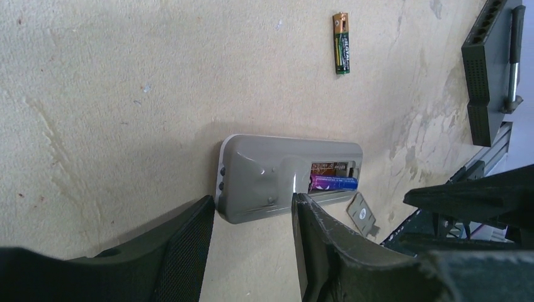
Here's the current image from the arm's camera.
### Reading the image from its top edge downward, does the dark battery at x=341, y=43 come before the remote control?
Yes.

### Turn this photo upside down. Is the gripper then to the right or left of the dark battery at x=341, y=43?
Right.

